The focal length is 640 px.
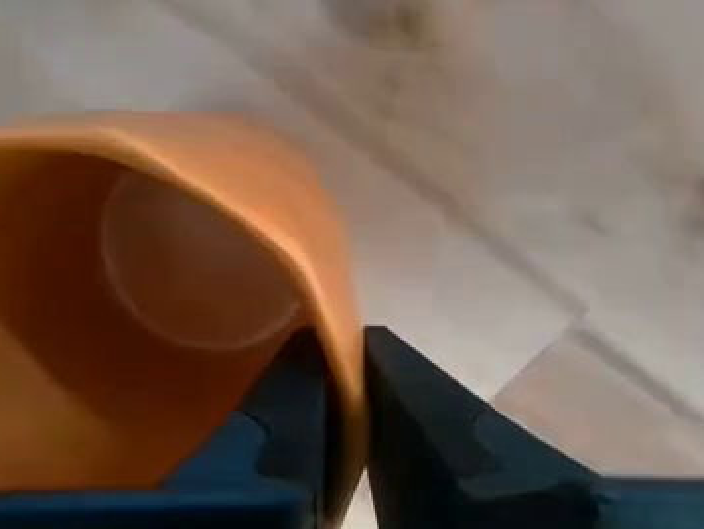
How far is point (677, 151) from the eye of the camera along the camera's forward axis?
0.17m

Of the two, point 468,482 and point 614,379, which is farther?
point 614,379

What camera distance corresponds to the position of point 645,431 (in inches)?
7.79

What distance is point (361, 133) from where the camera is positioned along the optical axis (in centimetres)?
17.4

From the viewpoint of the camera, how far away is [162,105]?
0.17 m

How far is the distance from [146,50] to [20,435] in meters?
0.10

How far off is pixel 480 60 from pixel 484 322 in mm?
73

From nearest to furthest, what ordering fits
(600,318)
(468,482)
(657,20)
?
1. (468,482)
2. (657,20)
3. (600,318)

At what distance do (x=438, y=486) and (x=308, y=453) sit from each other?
0.52 inches

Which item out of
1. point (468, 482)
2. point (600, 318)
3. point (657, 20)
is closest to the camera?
point (468, 482)

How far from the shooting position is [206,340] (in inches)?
6.57

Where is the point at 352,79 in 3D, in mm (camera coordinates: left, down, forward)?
(0, -49, 169)

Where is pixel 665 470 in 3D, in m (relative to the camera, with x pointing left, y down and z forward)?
(-0.092, 0.061, 0.202)

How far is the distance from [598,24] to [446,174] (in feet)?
0.17

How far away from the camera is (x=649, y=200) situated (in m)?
0.18

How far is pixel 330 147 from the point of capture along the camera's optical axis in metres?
0.17

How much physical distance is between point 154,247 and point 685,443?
16.3cm

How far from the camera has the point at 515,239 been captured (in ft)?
0.59

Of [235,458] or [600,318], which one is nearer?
[235,458]

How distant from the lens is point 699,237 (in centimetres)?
17.9

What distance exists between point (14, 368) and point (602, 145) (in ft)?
0.49

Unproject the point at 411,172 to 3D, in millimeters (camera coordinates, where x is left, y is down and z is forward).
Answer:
(-16, -25, 176)

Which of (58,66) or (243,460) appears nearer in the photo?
(243,460)
